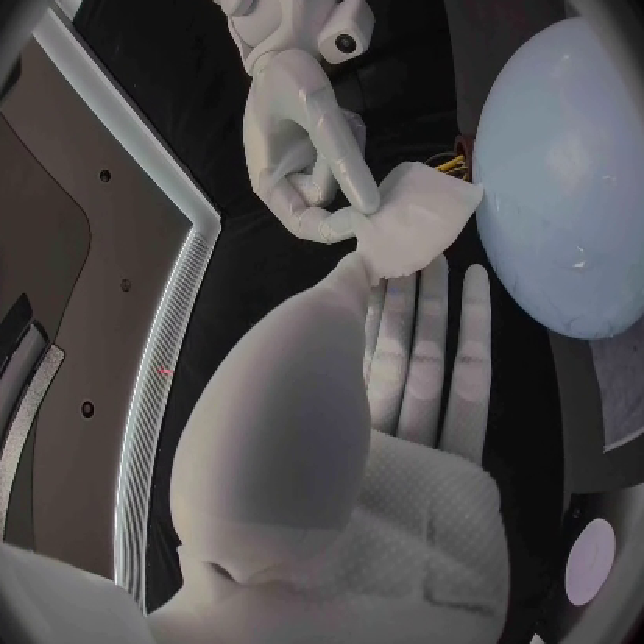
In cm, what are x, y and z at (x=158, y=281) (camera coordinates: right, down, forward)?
(-99.2, -19.8, 104.1)

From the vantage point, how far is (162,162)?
0.973m

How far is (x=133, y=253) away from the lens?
90.1 cm

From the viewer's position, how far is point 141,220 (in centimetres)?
92.3

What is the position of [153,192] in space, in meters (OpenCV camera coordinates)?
(-1.049, -0.651, 0.969)

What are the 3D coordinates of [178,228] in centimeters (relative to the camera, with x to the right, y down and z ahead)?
(-93.6, -49.3, 113.8)

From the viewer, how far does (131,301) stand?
0.903 meters

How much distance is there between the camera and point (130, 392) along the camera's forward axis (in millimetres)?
867

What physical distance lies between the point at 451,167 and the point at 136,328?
1.473 meters

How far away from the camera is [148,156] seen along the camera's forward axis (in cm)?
88.9

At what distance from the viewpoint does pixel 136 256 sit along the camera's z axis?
0.919 meters

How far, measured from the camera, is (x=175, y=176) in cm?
106.2

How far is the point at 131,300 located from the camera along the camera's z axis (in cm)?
90.2
